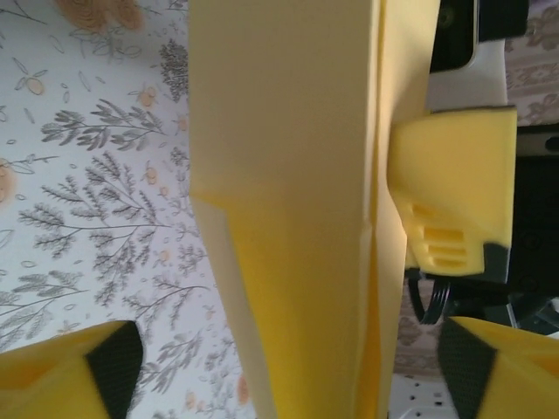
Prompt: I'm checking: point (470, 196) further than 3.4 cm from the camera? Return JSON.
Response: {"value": true}

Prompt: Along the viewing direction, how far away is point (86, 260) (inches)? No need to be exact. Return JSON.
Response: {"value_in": 9}

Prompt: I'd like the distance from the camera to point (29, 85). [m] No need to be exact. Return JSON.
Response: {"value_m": 0.19}

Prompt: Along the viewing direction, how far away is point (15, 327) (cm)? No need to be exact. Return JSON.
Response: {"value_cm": 18}

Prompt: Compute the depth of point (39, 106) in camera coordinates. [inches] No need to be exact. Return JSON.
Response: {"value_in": 8}

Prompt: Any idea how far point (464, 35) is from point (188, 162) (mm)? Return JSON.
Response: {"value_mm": 251}

